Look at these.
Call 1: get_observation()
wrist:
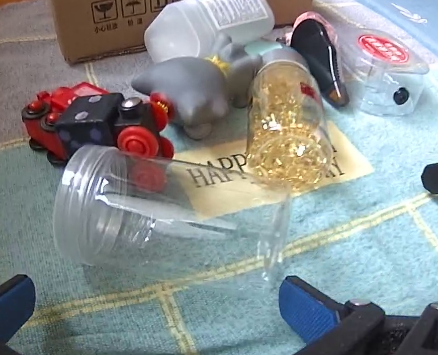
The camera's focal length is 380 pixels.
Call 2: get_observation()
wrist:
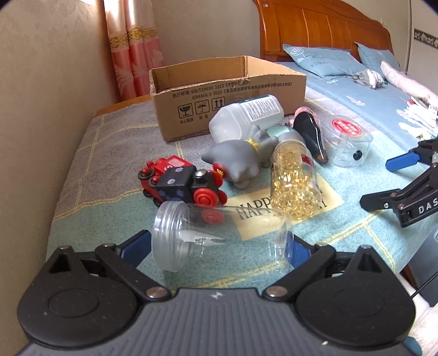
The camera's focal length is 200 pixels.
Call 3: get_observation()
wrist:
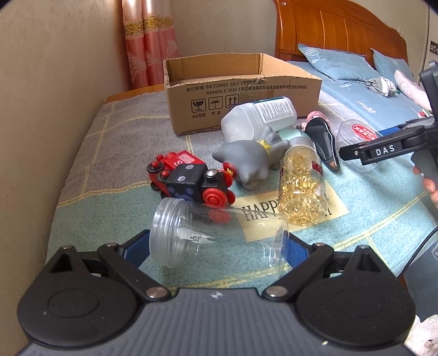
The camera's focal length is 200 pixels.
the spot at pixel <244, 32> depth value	44.8 inches
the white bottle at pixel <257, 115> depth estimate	8.6 inches
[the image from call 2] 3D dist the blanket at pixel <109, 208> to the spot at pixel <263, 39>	55.5 inches
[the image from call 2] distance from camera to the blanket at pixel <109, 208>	8.1 inches
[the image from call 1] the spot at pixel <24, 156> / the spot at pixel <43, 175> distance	0.9 inches
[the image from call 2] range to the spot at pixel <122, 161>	10.3 inches
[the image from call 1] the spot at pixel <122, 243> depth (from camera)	5.7 inches
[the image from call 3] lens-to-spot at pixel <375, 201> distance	7.7 inches
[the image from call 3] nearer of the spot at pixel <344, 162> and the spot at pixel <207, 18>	the spot at pixel <344, 162>
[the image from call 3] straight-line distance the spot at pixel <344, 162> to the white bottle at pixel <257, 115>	5.5 inches
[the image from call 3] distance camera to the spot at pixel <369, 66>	40.6 inches
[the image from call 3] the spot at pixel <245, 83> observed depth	10.1 inches
